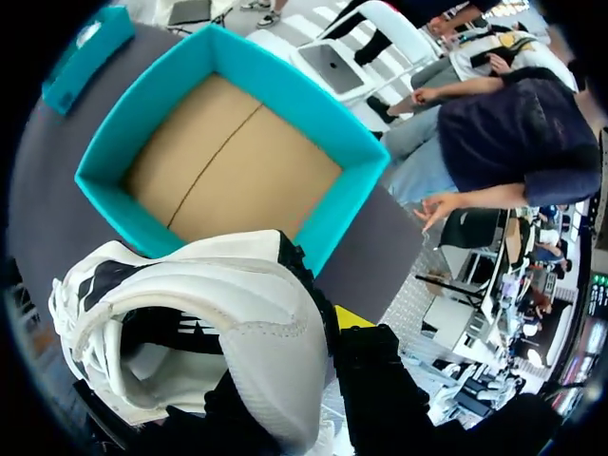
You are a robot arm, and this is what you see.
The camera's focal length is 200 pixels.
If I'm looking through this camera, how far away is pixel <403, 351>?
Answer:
Approximately 170.7 cm.
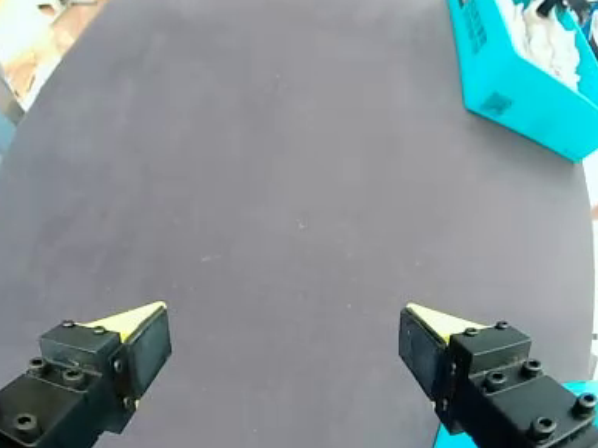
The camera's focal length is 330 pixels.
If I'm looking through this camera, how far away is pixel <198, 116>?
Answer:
Approximately 37.0 cm.
